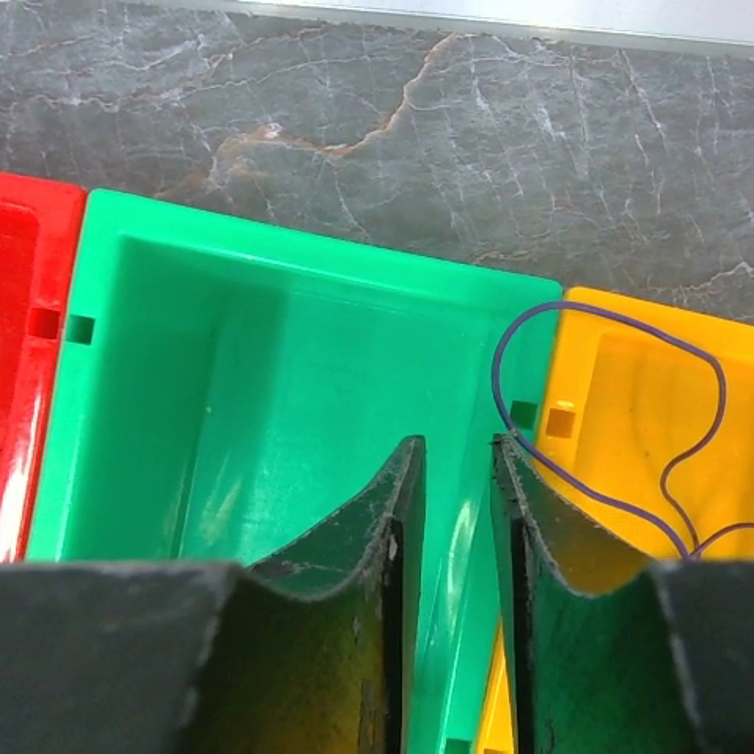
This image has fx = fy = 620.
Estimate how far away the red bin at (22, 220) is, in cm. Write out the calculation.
True size ≈ 9.0 cm
Opposite edges: (25, 178), (25, 539)
Size in the image = 539 − 178 = 361 px
Depth = focal length × true size ÷ size in the image = 620 × 9.0 ÷ 361 = 15.5 cm
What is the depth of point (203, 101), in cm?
22.6
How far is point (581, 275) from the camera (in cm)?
23.4
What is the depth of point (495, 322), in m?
0.16
